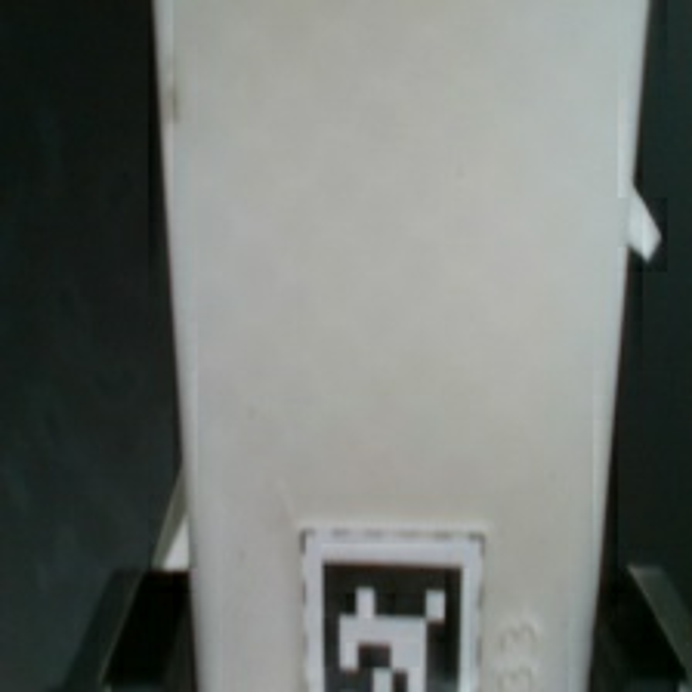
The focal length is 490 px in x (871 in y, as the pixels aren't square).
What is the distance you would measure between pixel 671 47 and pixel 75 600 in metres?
0.345

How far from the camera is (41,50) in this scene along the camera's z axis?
215mm

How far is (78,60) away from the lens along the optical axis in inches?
8.50

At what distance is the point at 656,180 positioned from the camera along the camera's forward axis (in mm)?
239

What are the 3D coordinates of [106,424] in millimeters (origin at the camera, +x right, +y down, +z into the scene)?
(-125, 24, 252)

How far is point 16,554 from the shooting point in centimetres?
26.5

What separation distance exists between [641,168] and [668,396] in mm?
75

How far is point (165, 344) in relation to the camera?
0.244 metres

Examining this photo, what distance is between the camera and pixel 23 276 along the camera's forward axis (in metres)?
0.234

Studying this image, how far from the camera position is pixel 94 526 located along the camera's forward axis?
0.864 feet

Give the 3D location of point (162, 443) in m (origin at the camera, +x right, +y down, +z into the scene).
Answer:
(-0.098, 0.030, 0.255)

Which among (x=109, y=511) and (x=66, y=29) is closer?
(x=66, y=29)

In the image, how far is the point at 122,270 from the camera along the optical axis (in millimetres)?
235

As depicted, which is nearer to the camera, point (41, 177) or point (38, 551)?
point (41, 177)

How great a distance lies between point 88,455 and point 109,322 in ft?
0.147

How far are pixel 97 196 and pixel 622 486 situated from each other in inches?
11.23

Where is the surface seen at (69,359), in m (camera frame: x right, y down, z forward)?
(-0.140, 0.005, 0.244)

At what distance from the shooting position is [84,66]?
216 mm

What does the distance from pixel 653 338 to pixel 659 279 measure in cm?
1.8

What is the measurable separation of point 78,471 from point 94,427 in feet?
0.057

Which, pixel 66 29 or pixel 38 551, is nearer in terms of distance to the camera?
pixel 66 29
